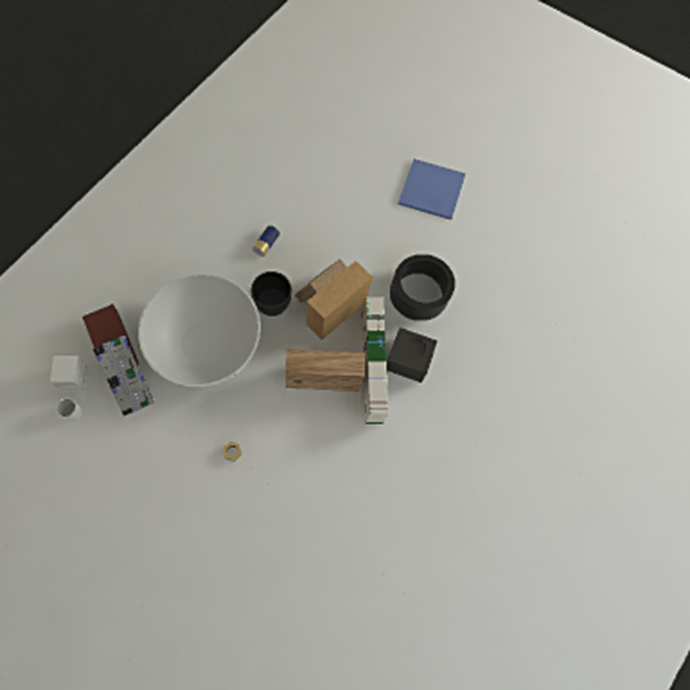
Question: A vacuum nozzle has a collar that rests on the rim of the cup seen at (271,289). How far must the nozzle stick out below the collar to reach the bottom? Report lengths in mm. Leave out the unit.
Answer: 47

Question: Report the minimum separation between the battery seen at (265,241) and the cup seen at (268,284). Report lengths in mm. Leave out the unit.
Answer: 51

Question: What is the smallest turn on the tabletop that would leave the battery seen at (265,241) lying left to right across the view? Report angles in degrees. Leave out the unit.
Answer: 61

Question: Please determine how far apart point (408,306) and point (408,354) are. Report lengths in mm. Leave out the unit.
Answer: 84

